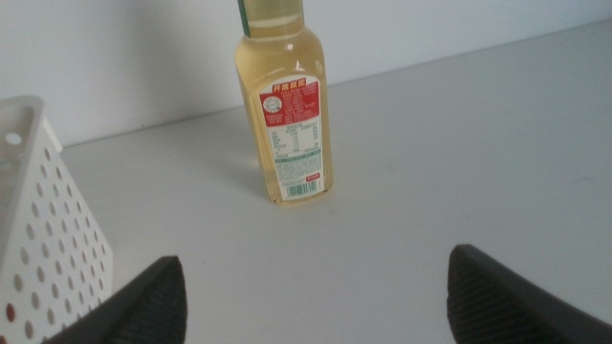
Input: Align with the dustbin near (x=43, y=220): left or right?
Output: left
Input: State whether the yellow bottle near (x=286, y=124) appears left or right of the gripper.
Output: left
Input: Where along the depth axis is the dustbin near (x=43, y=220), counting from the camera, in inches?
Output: 9.2 in
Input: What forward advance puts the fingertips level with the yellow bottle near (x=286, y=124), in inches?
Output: 7.6 in
